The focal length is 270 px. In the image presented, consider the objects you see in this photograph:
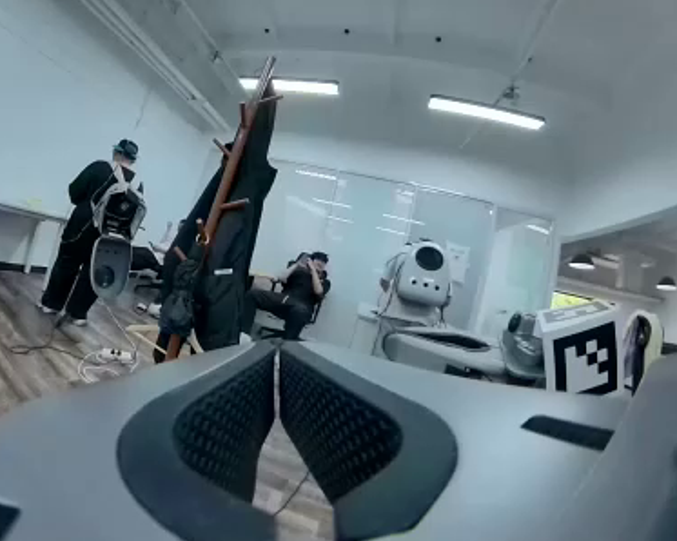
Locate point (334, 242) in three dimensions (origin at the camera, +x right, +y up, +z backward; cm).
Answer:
(-4.5, 39.1, -386.2)

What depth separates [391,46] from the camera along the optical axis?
275.0 cm

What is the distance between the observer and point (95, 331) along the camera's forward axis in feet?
5.421

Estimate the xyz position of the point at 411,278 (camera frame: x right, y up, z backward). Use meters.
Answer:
(0.470, -0.058, -1.821)

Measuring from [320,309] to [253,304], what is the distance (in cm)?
105.1

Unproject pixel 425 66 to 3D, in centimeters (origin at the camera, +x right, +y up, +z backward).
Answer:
(122.6, 248.3, -287.5)

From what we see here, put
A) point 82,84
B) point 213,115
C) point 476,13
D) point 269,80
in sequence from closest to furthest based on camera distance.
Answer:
point 269,80, point 82,84, point 476,13, point 213,115

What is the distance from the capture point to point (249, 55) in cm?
297.0

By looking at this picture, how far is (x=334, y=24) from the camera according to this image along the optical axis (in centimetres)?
257.0

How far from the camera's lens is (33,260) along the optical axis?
1802mm

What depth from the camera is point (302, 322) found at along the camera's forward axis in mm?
3095

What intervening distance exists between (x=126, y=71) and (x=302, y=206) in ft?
9.921

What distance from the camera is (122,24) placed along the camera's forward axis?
1466 millimetres

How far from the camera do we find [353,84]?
3473 mm

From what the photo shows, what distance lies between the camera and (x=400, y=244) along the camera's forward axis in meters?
3.843

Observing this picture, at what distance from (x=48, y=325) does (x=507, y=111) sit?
452.0 centimetres

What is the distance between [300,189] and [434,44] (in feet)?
8.848

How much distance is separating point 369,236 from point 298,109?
2.396m

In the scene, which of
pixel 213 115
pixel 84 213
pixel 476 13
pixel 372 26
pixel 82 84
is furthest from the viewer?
pixel 213 115

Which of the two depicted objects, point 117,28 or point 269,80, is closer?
point 269,80

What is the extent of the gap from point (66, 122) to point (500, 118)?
15.089 feet

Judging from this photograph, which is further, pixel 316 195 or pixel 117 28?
pixel 316 195

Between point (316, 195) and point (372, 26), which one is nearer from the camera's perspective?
point (372, 26)
